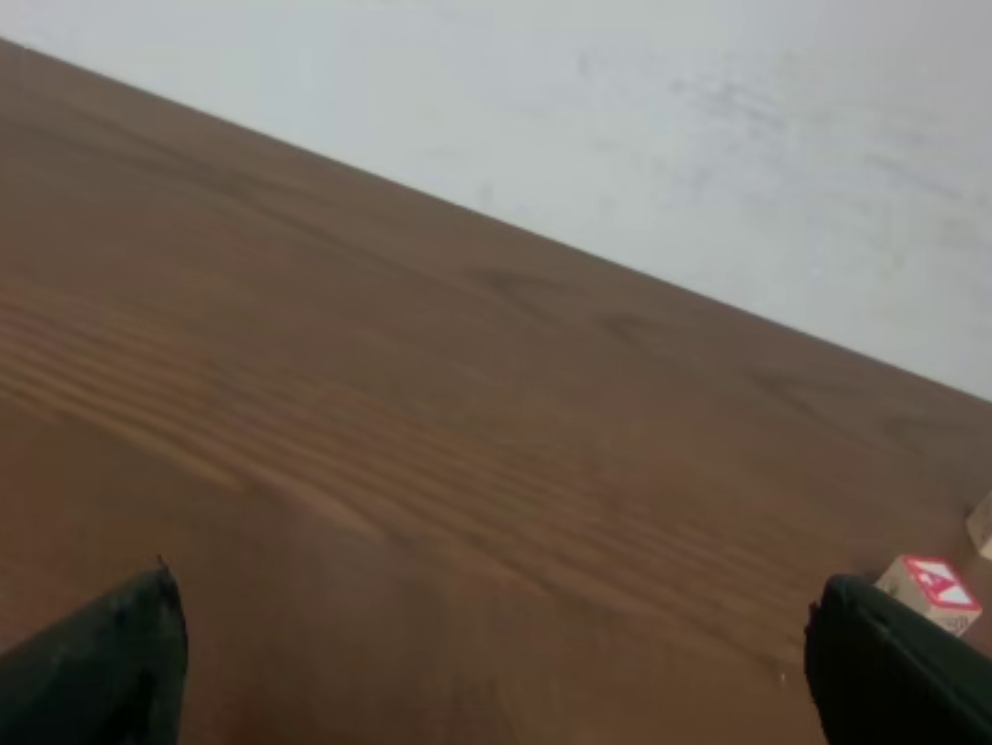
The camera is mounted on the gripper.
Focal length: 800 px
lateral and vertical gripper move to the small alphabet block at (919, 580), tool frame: 7.5 inches right and 7.3 inches down
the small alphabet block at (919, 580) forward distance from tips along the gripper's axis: 7.9 inches
